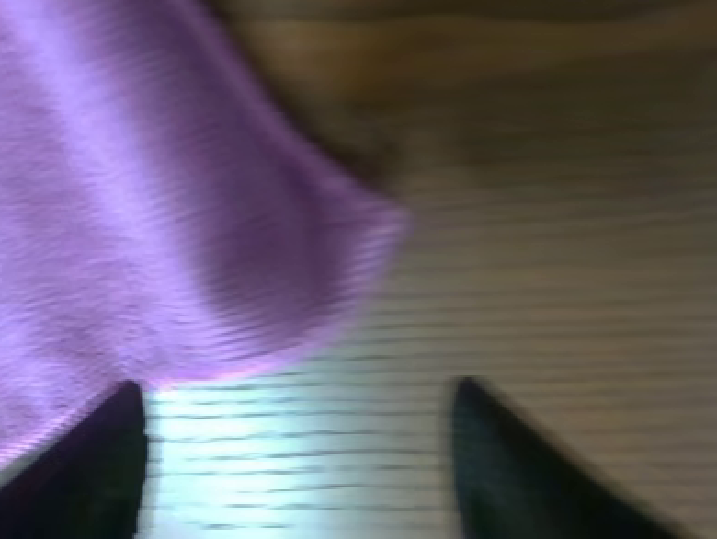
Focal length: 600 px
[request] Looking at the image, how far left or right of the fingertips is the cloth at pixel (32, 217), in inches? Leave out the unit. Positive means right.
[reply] -2.5
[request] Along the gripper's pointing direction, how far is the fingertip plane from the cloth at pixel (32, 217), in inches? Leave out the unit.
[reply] 2.3
